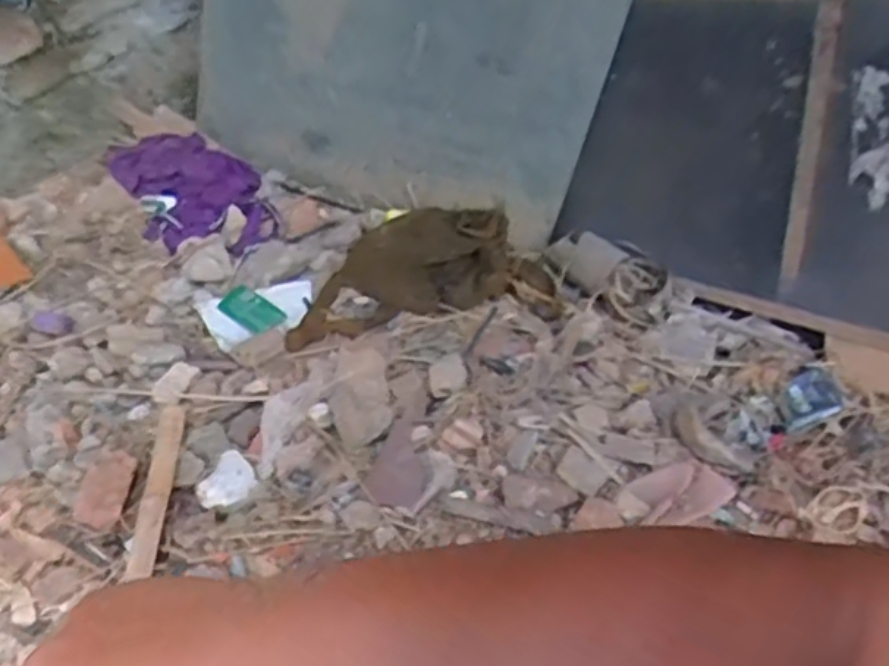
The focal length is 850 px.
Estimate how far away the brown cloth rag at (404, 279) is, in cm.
120.9
